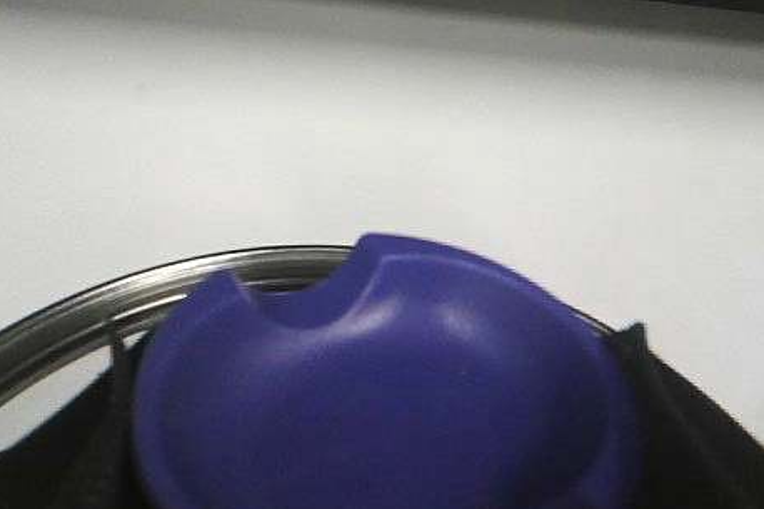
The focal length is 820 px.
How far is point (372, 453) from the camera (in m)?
0.097
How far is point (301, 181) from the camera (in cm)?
40.2
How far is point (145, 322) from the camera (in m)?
0.182
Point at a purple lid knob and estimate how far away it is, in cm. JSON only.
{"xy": [412, 419], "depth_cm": 10.0}
